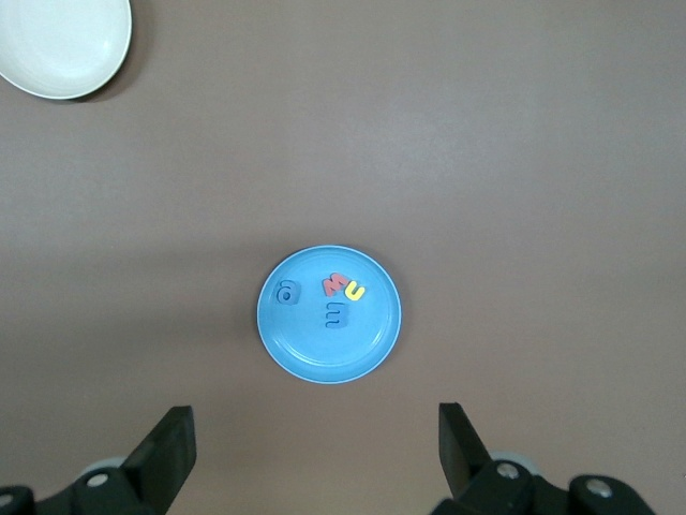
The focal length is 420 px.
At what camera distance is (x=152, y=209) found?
1.862 ft

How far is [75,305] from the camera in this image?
1.934 feet

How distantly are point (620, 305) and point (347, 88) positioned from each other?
19.29 inches

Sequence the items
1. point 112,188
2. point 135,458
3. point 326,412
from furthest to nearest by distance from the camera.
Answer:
point 326,412, point 112,188, point 135,458

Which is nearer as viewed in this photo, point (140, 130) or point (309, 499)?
point (140, 130)

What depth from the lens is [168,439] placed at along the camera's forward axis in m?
0.127

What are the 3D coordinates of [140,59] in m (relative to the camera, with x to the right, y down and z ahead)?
(-0.266, -0.260, 0.536)

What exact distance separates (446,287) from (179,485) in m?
0.496

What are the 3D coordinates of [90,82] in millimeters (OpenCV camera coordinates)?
(-329, -229, 530)

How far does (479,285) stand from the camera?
587 millimetres

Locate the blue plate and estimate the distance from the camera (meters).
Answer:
(370,343), 0.591 meters

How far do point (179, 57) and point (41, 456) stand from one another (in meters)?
0.623

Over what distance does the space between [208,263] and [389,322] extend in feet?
0.874

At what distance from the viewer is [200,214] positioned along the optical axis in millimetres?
569

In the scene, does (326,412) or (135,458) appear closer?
(135,458)

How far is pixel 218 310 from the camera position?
1.941 ft

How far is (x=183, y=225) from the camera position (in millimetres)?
571

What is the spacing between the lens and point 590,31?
53.1 centimetres
